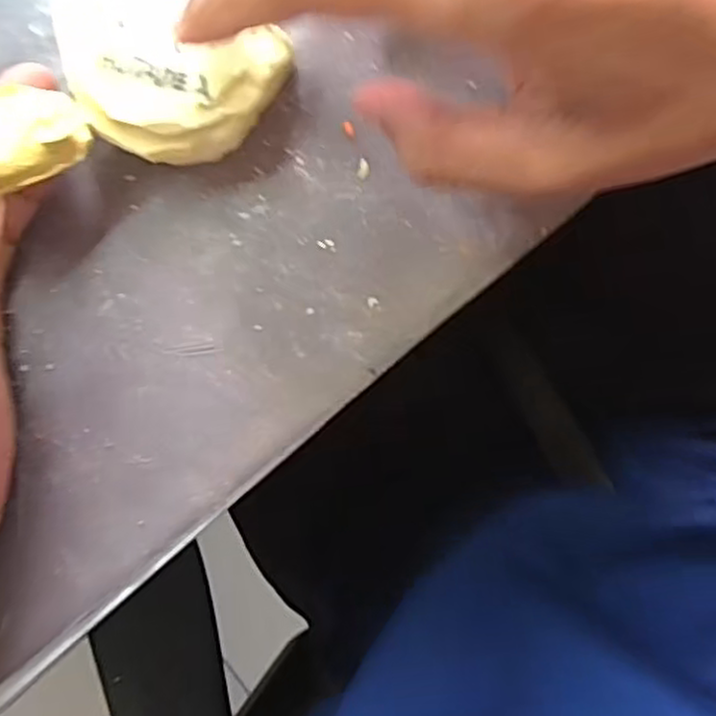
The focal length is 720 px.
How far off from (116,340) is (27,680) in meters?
0.114

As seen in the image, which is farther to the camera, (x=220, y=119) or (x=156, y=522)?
(x=156, y=522)

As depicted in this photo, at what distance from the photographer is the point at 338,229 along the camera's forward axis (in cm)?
22.1

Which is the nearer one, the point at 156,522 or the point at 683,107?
the point at 683,107

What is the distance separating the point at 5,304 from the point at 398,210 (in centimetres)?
13.1

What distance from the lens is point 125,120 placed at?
0.195m

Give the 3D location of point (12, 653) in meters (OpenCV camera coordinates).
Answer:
(-0.112, 0.093, 0.247)

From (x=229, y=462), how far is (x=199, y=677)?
0.717 ft

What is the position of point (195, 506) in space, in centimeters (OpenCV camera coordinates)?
(-5.1, 4.5, 23.3)

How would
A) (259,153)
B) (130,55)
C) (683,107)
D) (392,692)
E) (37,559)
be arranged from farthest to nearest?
(392,692) > (37,559) > (259,153) > (130,55) > (683,107)

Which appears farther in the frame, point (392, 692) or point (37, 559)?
point (392, 692)

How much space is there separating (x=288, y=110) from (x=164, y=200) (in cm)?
5.0

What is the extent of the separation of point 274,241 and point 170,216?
0.035 m

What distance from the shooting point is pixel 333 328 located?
22.4 cm

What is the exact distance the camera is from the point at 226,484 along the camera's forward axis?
0.231m

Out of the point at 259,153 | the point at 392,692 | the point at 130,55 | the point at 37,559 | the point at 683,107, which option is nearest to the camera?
the point at 683,107

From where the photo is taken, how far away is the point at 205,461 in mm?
232

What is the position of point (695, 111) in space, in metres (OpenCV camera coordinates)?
(0.071, -0.053, 0.147)

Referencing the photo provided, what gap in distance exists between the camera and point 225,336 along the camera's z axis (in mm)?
230

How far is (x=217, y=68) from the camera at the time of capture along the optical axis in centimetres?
19.1

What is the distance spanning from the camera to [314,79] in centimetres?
21.7

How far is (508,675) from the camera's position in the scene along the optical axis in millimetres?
298

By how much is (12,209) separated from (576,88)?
0.176 meters
